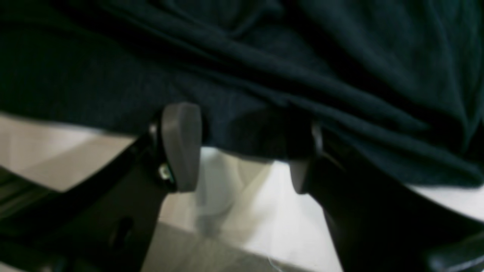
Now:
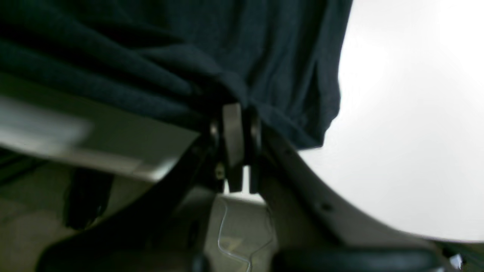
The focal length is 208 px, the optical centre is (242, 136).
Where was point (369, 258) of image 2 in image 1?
on the gripper
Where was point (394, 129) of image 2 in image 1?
out of view
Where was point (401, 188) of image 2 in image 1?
out of view
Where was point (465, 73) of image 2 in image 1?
out of view
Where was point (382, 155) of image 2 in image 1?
out of view
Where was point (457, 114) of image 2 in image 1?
out of view
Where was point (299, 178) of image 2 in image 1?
on the gripper
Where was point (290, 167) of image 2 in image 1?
on the gripper
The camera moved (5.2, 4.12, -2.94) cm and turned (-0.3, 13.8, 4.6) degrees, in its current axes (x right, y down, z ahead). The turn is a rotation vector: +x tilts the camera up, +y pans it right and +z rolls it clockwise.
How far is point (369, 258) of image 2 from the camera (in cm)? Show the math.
Same point in image 1: it moves with the camera, so can't triangulate
Depth by eye ≈ 3.8 cm
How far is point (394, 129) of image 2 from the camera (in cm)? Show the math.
Same point in image 1: out of view, so can't triangulate
Depth by eye ≈ 22.8 cm
